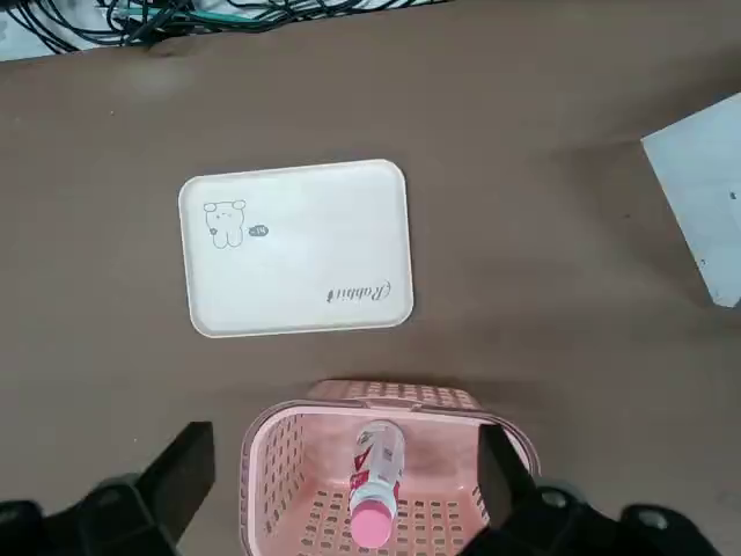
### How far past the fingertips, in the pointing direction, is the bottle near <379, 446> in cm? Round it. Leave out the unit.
35

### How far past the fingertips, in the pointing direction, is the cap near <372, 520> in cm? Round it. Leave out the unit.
24

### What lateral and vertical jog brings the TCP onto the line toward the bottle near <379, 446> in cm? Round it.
right 1, down 19

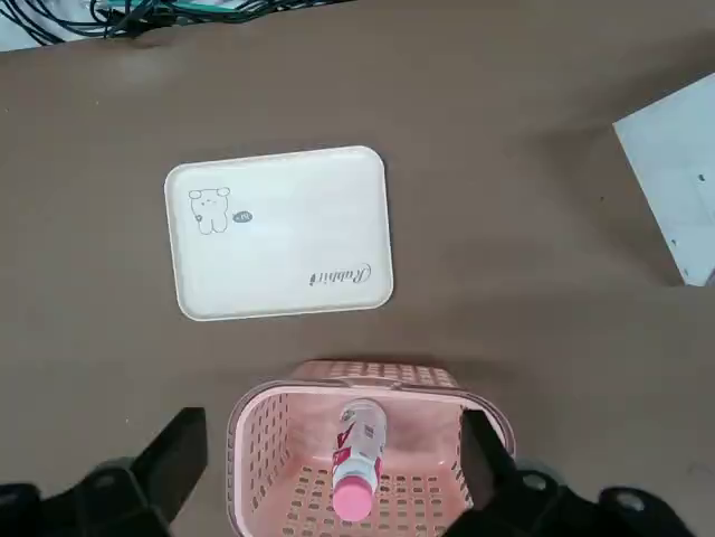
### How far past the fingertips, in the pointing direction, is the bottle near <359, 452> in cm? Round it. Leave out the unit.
29

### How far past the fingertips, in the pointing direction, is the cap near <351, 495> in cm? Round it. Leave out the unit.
24

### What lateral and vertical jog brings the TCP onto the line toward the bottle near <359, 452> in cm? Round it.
right 0, down 18

